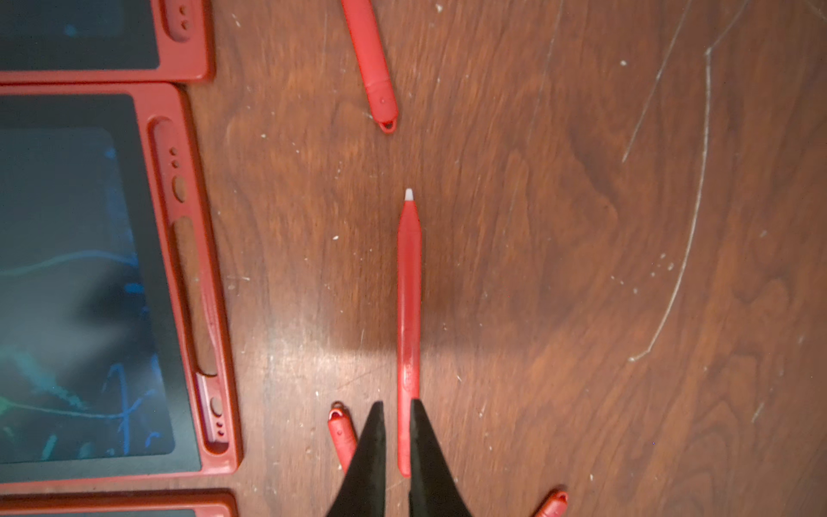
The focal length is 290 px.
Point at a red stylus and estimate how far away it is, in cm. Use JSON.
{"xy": [409, 238], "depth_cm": 10.4}
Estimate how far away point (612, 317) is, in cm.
12.1
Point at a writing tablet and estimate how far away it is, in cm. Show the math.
Location: (110, 401)
Opposite edges: (112, 84), (120, 476)
Span in pixels = √((120 − 112)² + (476 − 84)²) = 392 px
True span ≈ 14.2 cm
Depth = focal length × true span ÷ span in pixels = 290 × 14.2 ÷ 392 = 10.5 cm
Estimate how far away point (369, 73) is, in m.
0.095
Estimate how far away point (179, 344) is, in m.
0.110
